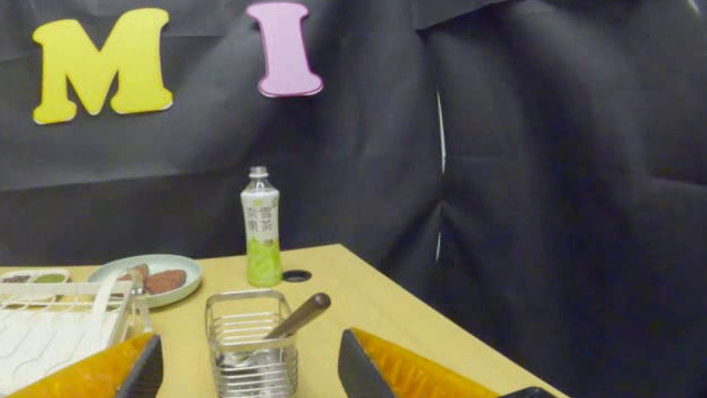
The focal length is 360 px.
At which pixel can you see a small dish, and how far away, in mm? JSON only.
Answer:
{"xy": [31, 275], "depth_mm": 443}

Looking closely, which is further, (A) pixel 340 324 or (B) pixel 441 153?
(B) pixel 441 153

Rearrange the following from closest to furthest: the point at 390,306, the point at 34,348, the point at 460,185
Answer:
1. the point at 34,348
2. the point at 390,306
3. the point at 460,185

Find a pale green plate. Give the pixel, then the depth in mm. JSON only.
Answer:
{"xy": [188, 266], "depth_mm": 561}

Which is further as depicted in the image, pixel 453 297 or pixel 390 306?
pixel 453 297

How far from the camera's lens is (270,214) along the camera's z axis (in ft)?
1.722

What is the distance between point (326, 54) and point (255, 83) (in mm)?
211

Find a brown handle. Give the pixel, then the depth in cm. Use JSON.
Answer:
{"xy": [300, 315], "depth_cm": 24.8}

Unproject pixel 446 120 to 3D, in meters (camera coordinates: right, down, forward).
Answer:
(0.261, -0.237, 0.929)

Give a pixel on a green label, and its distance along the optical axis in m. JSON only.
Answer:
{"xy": [260, 234], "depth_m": 0.525}

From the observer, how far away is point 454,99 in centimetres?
88.8

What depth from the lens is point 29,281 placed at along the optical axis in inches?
16.37

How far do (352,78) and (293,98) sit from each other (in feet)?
0.590

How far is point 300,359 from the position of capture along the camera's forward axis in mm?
347

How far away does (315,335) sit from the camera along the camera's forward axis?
1.319 feet

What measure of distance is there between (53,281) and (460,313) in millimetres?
964

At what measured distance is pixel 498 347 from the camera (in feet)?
2.567

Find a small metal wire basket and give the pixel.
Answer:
(252, 354)

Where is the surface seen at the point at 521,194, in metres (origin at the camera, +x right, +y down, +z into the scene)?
(0.387, -0.010, 0.744)

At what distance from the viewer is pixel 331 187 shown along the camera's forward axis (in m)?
0.882

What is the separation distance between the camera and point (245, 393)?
0.824ft

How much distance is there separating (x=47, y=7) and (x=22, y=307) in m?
0.828
